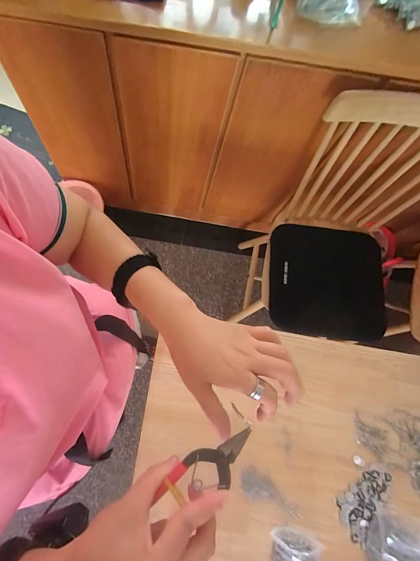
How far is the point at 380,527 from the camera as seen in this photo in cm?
57.7

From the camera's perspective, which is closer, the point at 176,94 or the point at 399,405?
the point at 399,405

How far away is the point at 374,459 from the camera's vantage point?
2.024ft

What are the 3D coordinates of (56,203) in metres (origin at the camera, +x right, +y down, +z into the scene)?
(-0.160, -0.079, 0.270)

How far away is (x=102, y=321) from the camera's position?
42.6 centimetres

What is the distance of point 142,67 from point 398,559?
3.820 feet

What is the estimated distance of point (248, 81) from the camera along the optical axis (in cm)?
77.7

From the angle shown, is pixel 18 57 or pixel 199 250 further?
pixel 199 250

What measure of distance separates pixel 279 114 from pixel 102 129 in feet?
1.845

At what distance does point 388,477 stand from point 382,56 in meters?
0.995

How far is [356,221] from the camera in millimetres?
1103

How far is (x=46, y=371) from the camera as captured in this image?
238 millimetres

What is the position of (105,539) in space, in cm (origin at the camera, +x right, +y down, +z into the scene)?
(-8.8, 20.6, 21.8)

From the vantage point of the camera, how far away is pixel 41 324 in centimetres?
23.1

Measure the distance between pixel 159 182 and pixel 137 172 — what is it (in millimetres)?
108

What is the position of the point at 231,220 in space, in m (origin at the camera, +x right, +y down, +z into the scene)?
(0.075, -0.300, 1.454)

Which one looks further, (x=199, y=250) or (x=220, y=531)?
(x=199, y=250)

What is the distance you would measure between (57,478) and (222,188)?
3.752 feet

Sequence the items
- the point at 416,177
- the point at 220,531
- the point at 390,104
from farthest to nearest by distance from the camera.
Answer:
1. the point at 416,177
2. the point at 390,104
3. the point at 220,531

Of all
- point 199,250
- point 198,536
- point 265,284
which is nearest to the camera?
point 198,536

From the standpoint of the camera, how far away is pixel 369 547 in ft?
1.870

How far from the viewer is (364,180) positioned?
0.971m

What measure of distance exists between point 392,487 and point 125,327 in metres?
0.597
